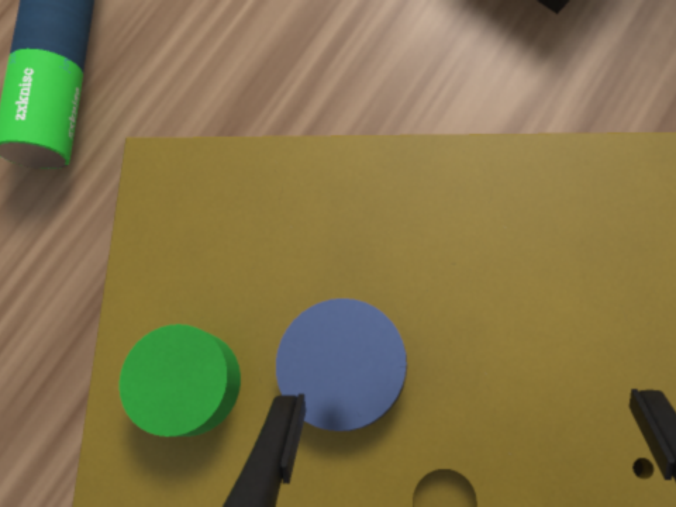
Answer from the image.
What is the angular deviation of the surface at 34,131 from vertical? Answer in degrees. 56
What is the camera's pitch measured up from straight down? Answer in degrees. 18
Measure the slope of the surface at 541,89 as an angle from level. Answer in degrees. 0
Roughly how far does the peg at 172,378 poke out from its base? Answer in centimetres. 1.2
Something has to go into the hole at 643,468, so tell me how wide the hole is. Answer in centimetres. 0.5
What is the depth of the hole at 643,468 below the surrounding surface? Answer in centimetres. 1.0
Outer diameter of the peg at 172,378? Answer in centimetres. 2.8
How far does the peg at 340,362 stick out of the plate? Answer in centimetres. 0.7
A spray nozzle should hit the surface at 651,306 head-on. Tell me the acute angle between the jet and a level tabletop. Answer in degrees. 90
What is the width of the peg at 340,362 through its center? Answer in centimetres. 3.3
